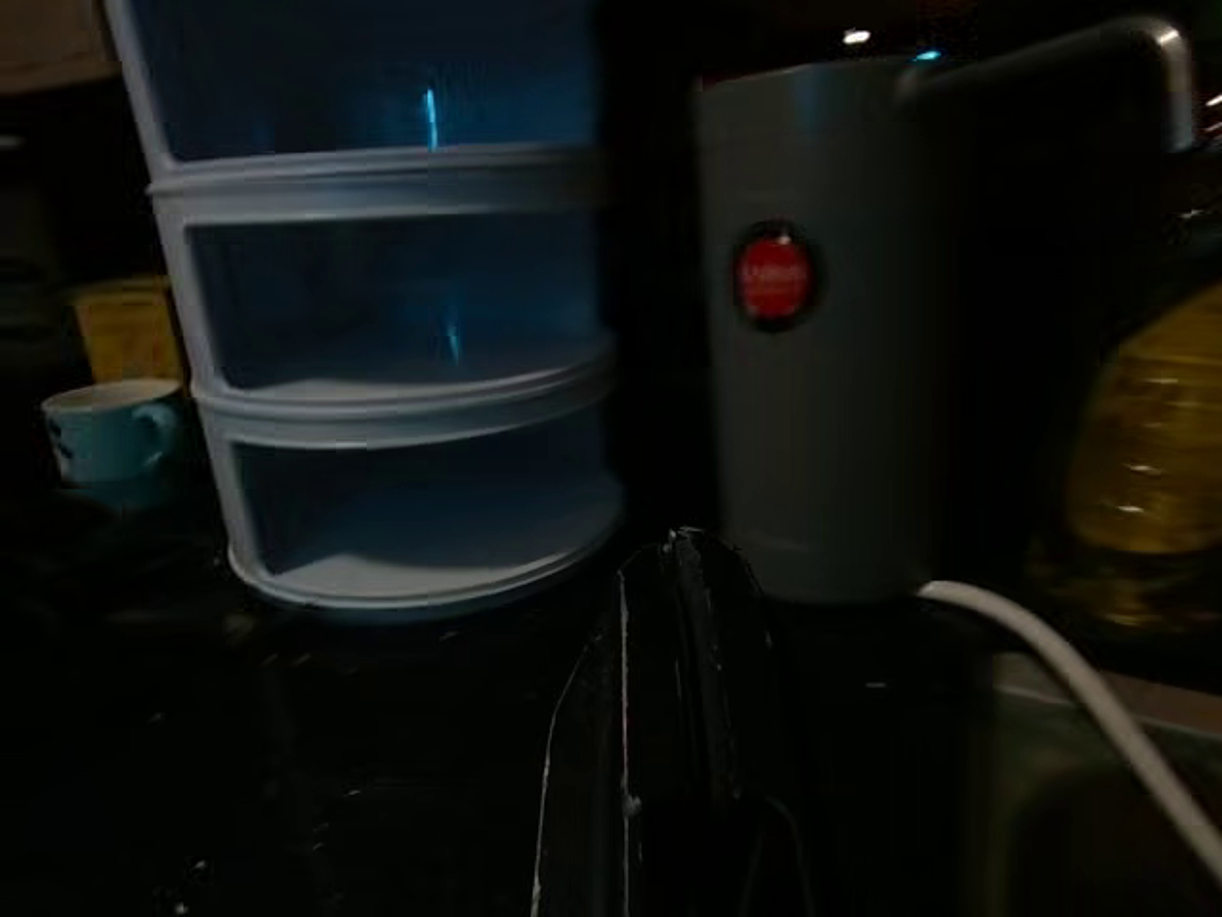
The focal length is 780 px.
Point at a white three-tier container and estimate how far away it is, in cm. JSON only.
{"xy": [375, 170], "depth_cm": 31.5}
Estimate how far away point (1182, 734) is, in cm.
32.5
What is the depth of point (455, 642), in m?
0.367
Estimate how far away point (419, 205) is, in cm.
32.2
